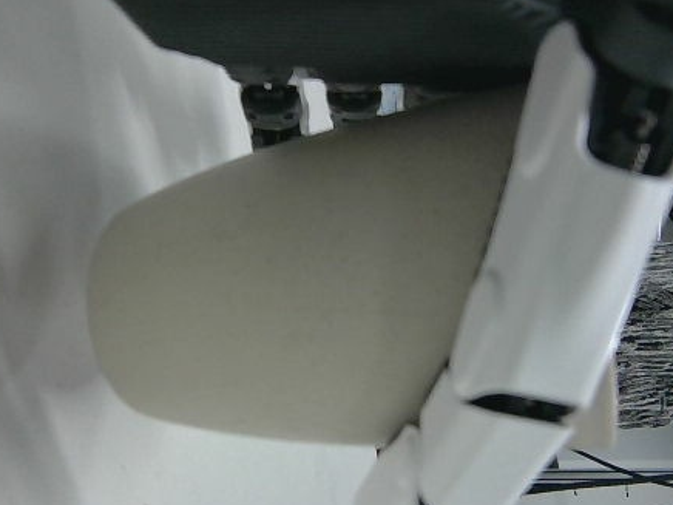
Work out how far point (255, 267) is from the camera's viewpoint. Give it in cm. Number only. 12.0
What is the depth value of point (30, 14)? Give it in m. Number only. 0.173
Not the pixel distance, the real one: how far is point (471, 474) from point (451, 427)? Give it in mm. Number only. 8
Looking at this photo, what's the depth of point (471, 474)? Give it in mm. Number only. 95
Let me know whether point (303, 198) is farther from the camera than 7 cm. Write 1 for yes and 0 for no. 1
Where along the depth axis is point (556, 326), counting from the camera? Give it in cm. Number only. 8.1
